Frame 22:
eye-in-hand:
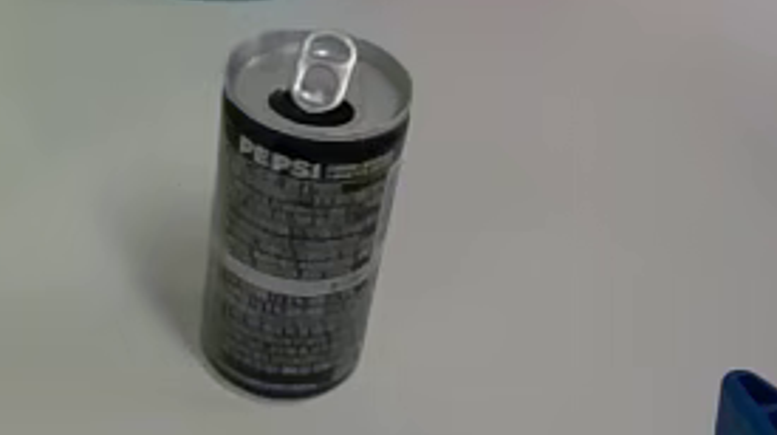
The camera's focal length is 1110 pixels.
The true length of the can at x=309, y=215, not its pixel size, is 0.112 metres.
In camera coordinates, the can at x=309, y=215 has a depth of 0.299 metres.
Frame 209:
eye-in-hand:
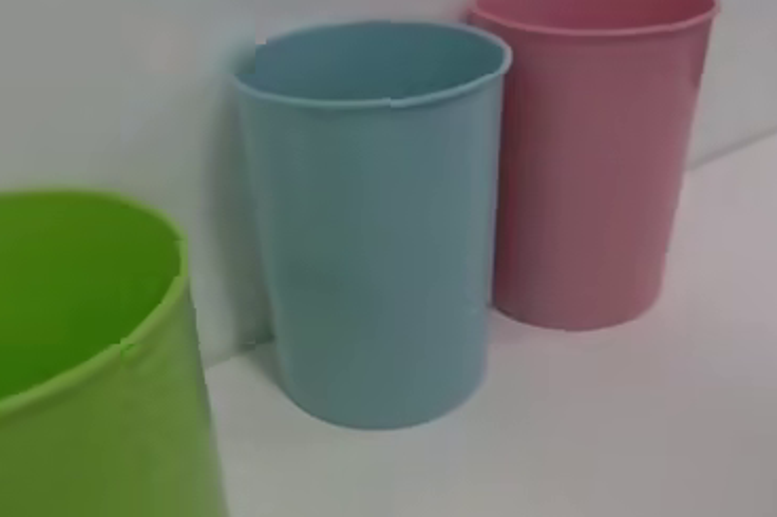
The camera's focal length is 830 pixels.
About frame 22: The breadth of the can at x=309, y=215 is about 0.050 metres.
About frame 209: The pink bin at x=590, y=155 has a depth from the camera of 0.542 metres.
